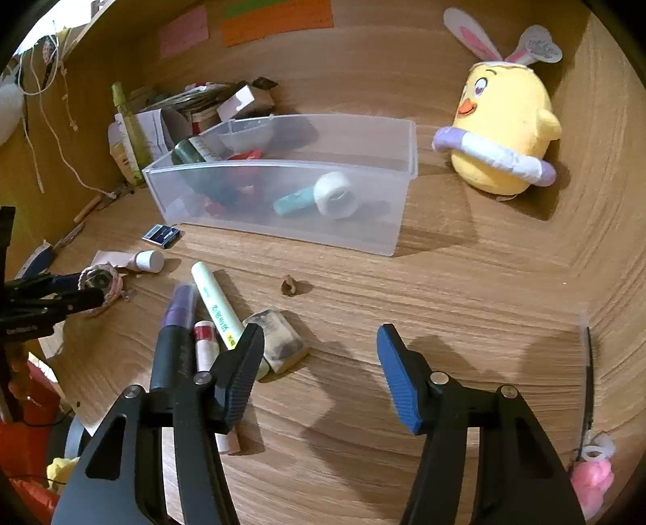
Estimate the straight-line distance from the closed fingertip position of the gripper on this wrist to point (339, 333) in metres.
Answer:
0.03

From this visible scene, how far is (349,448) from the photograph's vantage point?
0.10m

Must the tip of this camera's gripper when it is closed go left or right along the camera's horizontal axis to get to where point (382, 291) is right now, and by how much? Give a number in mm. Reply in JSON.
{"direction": "right", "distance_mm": 43}

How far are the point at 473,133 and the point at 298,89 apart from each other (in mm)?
298

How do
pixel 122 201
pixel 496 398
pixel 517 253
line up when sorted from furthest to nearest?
pixel 122 201 > pixel 517 253 > pixel 496 398

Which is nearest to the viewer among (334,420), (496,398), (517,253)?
(496,398)

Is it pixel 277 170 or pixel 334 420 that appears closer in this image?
pixel 334 420

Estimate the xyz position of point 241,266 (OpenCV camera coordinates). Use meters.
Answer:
(-0.064, -0.001, 0.200)

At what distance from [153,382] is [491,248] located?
0.28 meters

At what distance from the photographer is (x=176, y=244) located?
0.762 feet

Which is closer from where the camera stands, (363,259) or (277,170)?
(277,170)

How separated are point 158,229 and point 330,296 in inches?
8.44

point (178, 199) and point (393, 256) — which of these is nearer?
point (393, 256)

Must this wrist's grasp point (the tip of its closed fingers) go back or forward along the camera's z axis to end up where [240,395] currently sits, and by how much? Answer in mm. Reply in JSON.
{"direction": "back", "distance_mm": 55}

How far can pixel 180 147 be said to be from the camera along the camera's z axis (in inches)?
7.87

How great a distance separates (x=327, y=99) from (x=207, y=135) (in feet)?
0.68

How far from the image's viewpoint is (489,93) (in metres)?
0.17

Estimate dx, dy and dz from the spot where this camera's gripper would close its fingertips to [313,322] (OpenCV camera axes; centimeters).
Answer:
(-0.4, -0.2, 2.9)

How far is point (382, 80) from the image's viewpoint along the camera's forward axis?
0.30m

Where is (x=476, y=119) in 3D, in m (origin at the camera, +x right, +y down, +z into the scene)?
(0.168, -0.159, 0.192)

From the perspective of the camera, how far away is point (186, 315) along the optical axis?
0.14m

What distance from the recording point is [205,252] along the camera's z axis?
0.22 meters

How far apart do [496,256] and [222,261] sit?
245mm

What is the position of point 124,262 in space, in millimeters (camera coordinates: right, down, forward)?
(-194, -6, 195)

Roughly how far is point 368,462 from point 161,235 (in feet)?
0.91

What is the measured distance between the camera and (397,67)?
27.3cm

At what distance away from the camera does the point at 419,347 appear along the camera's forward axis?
0.14m
